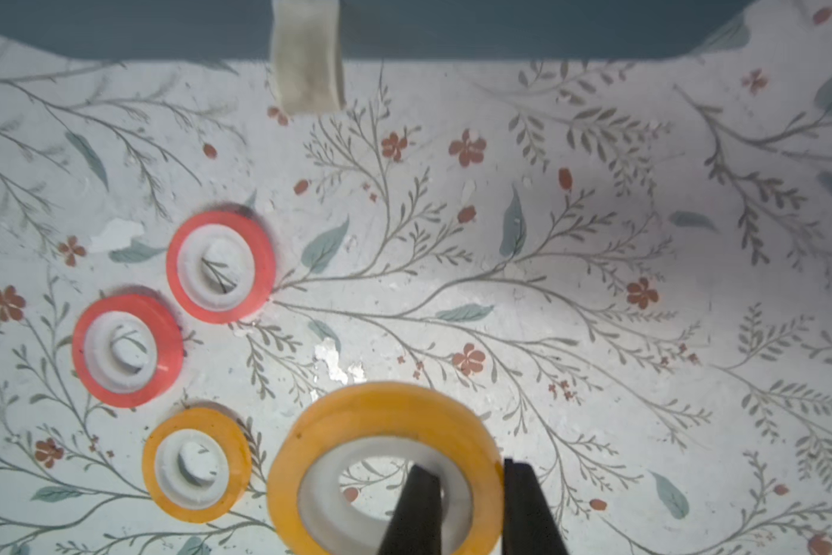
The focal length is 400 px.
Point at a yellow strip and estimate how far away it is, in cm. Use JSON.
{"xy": [198, 418], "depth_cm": 20.7}
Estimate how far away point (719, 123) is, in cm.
18.6
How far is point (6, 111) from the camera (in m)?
0.210
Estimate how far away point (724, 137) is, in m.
0.186
